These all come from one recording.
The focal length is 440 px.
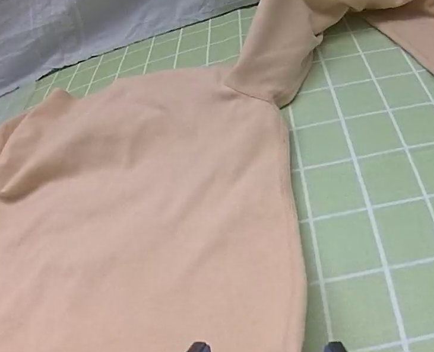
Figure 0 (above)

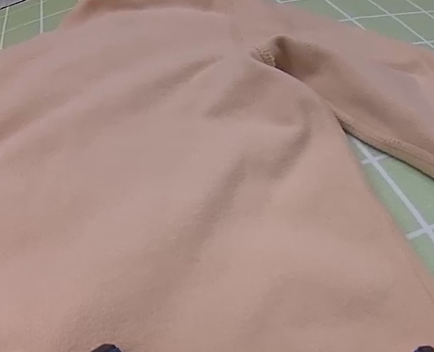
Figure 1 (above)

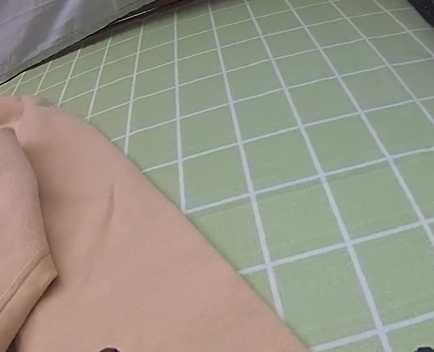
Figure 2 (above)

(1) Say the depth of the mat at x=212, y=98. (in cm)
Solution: About 32.0cm
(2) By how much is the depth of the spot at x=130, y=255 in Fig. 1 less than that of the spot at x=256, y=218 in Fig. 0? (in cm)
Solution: 10.8cm
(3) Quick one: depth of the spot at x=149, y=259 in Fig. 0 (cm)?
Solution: About 29.4cm
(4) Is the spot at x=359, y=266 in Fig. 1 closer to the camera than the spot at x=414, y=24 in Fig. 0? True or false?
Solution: True
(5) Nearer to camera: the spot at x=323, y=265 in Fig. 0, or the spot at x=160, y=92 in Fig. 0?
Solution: The spot at x=323, y=265 in Fig. 0
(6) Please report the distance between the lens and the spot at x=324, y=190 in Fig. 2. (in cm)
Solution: About 22.4cm
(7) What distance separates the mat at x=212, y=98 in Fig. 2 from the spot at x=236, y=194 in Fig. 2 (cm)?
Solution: About 10.5cm
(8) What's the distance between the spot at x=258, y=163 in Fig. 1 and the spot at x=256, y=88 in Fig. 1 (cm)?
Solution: About 4.7cm
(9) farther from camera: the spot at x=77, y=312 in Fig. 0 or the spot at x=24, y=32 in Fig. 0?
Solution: The spot at x=24, y=32 in Fig. 0
